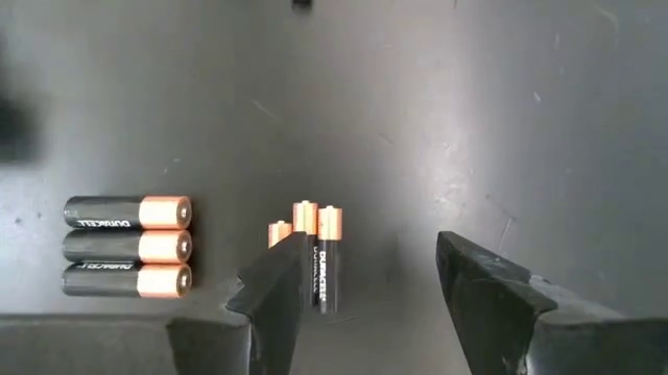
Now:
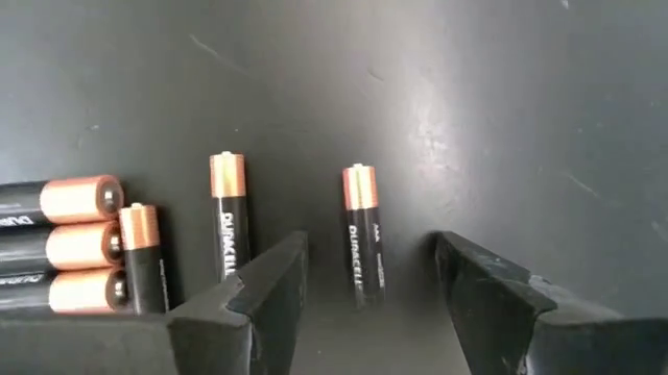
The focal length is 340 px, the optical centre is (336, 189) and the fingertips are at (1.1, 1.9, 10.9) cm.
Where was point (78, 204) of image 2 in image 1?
[164, 216]
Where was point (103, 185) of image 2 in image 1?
[182, 204]
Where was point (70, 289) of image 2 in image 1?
[151, 276]
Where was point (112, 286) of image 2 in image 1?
[180, 278]
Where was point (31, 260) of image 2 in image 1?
[126, 253]
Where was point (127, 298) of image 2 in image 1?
[190, 288]
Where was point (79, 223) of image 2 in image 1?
[162, 229]
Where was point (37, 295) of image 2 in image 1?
[127, 279]
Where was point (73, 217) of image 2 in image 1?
[158, 224]
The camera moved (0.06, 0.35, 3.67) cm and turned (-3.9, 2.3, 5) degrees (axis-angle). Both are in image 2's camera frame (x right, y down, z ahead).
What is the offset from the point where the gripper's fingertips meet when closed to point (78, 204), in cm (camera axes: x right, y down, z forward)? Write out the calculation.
Same point in image 1: (164, 216)
Lens distortion: small
With the camera's turn undone = (164, 216) rotated by (3.9, -2.3, -5) degrees = (149, 209)
Shift in x = 149 − 78 = 71 px
Pixels from centre = 149 − 336 = -187 px
Depth = (focal length × move right − pixels from centre × move ahead) ÷ shift = (340 × 0.06 − (-187) × 3.67) ÷ 71 = (20.4 − (-686.29)) ÷ 71 = 706.69 ÷ 71 = 10.0 cm
Right of the camera = (x − centre x) × depth ÷ focal length = (78 − 336) × 10.0 ÷ 340 = -7.6 cm
Down from the camera = (y − centre y) × depth ÷ focal length = (204 − 189) × 10.0 ÷ 340 = 0.4 cm
From the fingertips = (right, down, depth) − fingertips = (-7.6, 0.4, 10.0) − (1.1, 1.9, 10.9) = (-8.7, -1.5, -0.9) cm
Between the fingers? no
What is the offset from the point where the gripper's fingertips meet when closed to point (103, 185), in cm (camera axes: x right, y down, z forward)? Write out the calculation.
Same point in image 1: (182, 204)
Lens distortion: small
With the camera's turn undone = (182, 204) rotated by (3.9, -2.3, -5) degrees = (167, 195)
Shift in x = 167 − 103 = 64 px
Pixels from centre = 167 − 336 = -169 px
Depth = (focal length × move right − pixels from centre × move ahead) ÷ shift = (340 × 0.06 − (-169) × 3.67) ÷ 64 = (20.4 − (-620.23)) ÷ 64 = 640.63 ÷ 64 = 10.0 cm
Right of the camera = (x − centre x) × depth ÷ focal length = (103 − 336) × 10.0 ÷ 340 = -6.9 cm
Down from the camera = (y − centre y) × depth ÷ focal length = (185 − 189) × 10.0 ÷ 340 = -0.1 cm
From the fingertips = (right, down, depth) − fingertips = (-6.9, -0.1, 10.0) − (1.1, 1.9, 10.9) = (-8.0, -2.0, -0.9) cm
Between the fingers? no
